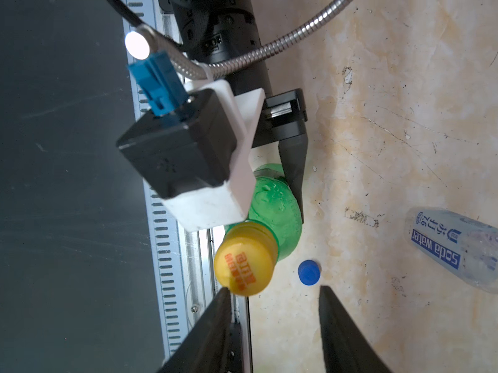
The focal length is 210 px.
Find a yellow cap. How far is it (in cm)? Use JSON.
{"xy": [245, 260], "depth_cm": 9.9}
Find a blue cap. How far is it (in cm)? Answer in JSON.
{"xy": [309, 272], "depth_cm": 31.3}
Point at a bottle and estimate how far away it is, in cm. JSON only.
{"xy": [481, 253], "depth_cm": 20.8}
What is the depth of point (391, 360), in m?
0.353
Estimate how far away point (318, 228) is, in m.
0.316
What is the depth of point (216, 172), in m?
0.075
